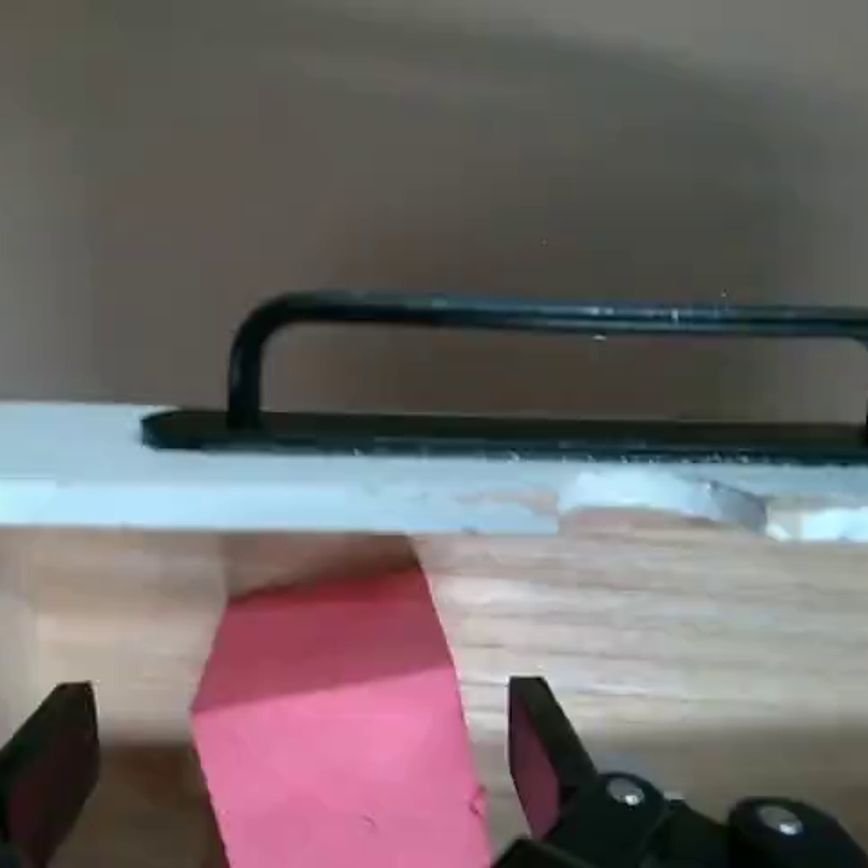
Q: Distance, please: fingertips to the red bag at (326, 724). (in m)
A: 0.014
